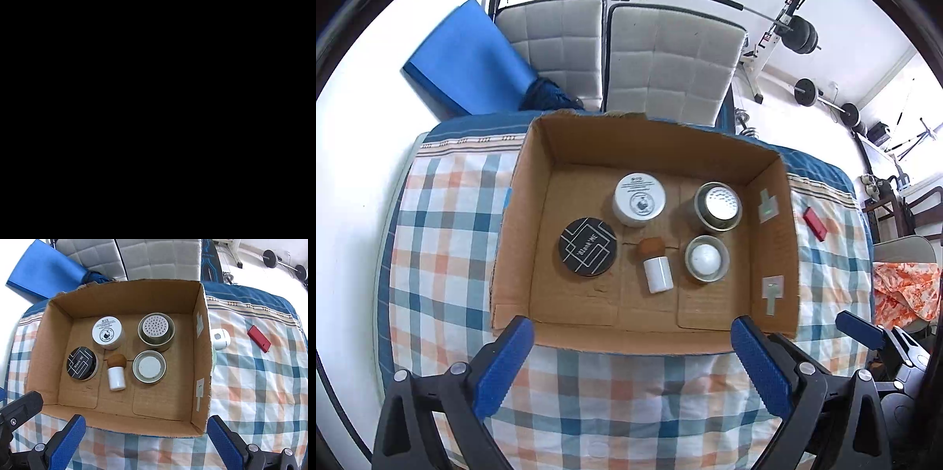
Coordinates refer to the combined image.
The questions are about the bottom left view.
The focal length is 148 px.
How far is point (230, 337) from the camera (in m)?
0.283
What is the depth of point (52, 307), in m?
0.273
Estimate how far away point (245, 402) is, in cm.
25.6
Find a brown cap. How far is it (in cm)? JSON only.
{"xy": [117, 361], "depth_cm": 29.7}
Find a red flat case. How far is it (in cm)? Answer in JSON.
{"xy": [258, 342], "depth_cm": 26.5}
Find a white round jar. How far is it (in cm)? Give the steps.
Pixel: (107, 332)
Edge pixels: (98, 344), (120, 321)
Span in the image = √((120 − 98)² + (344 − 321)²) = 32 px
Physical span ≈ 6.5 cm
Depth = focal length × physical span / span in the image = 148 × 6.5 / 32 = 30.1 cm
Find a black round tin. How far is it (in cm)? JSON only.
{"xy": [81, 366], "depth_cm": 29.4}
